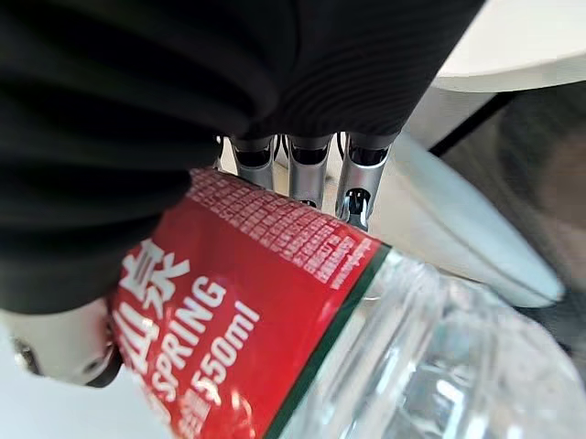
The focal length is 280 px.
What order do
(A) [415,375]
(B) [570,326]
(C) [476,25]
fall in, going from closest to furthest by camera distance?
(A) [415,375] → (C) [476,25] → (B) [570,326]

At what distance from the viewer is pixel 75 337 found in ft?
0.246

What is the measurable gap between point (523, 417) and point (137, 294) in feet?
0.322

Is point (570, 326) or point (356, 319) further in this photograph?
point (570, 326)

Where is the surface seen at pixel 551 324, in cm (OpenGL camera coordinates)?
(49.7, -17.4, -50.6)

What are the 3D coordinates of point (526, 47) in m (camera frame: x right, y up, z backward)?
(0.136, 0.103, -0.152)

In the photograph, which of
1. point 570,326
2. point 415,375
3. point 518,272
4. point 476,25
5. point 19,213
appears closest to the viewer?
point 19,213

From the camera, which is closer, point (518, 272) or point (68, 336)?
point (68, 336)

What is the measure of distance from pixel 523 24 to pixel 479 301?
0.183 m

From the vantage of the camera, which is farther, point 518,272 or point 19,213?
point 518,272

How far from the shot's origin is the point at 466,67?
183 mm

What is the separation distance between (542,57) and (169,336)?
21.4cm

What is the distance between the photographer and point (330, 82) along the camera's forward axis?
62 millimetres

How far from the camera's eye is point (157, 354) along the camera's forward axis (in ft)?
0.227

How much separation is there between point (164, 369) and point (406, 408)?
0.058 meters

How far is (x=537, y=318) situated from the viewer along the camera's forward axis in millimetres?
526

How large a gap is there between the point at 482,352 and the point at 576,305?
2.101ft

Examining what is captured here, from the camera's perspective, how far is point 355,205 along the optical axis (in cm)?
13.5

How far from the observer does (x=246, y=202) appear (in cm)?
8.4

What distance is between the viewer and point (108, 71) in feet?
0.127

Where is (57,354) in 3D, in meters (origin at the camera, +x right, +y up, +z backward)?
(-0.063, -0.034, -0.076)

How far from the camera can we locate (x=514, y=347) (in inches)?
2.85

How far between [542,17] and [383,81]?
0.173 metres
